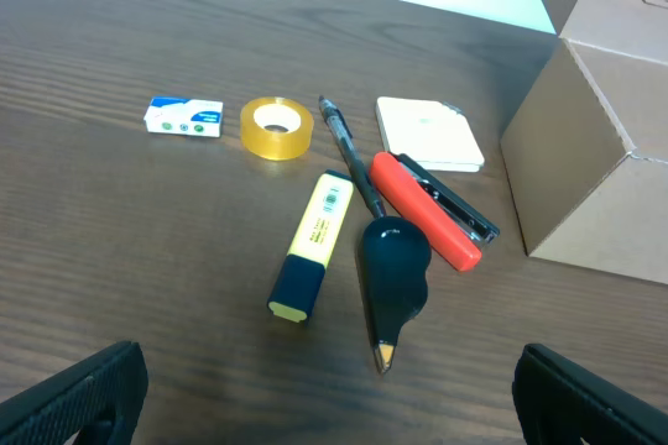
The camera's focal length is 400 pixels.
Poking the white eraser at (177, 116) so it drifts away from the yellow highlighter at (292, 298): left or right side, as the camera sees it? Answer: right
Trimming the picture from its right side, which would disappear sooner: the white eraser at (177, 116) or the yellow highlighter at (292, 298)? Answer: the yellow highlighter
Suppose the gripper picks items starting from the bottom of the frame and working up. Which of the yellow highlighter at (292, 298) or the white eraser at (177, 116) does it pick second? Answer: the white eraser
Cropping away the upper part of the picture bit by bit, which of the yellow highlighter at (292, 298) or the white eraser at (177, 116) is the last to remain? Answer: the yellow highlighter
